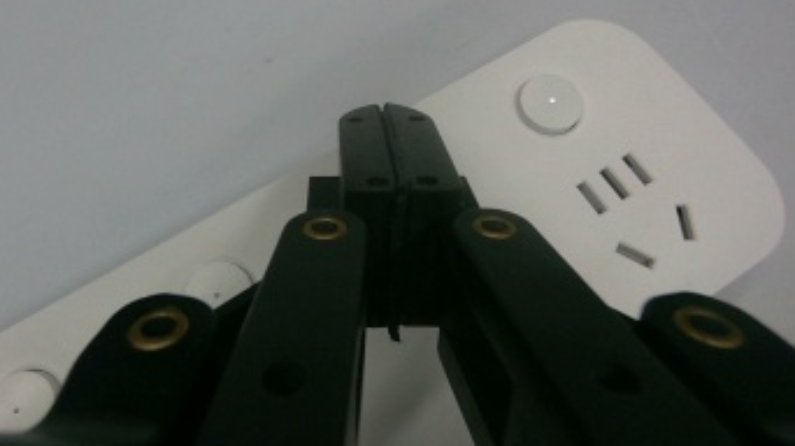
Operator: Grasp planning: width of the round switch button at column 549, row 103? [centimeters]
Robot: 1.5 cm
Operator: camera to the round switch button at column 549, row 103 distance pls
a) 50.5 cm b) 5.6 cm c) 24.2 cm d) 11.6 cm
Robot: d
